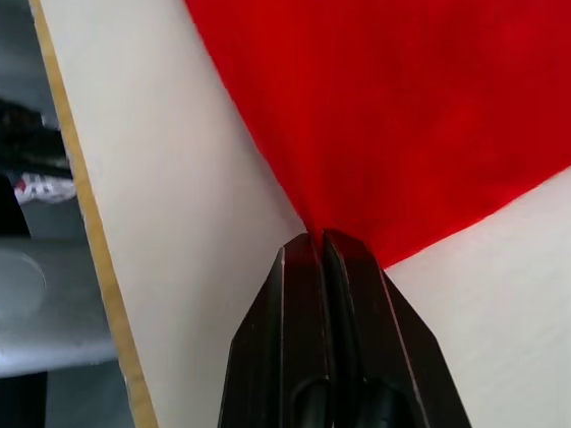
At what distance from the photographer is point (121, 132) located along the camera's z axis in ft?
0.449

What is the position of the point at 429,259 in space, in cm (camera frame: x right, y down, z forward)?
(3.6, 1.1, 9.9)

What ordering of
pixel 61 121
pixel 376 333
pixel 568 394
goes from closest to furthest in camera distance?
pixel 376 333 → pixel 568 394 → pixel 61 121

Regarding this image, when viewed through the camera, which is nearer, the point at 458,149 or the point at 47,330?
the point at 458,149

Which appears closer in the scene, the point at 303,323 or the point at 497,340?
the point at 303,323

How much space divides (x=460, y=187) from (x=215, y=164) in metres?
0.071

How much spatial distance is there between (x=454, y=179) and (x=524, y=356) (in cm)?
4.6

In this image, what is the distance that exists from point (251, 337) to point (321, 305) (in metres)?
0.012

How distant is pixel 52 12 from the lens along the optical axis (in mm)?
156

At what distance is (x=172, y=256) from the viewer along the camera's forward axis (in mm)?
122

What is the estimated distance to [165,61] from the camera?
0.140m

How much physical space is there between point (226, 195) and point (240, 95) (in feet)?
0.108

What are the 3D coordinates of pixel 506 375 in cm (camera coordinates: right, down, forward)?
(5.2, 3.8, 9.4)

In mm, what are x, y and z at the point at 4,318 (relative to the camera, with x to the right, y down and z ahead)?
(-173, 65, 253)

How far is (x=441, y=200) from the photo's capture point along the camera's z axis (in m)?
0.101

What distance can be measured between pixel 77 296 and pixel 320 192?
0.820 feet

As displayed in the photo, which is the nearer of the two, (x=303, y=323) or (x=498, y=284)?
(x=303, y=323)

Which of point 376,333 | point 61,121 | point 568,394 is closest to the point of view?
point 376,333

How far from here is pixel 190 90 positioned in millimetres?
134

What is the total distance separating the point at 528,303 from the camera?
0.311 feet

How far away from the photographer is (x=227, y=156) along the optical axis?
12.3 cm

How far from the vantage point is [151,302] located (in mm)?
120

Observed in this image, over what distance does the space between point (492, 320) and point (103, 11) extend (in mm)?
169
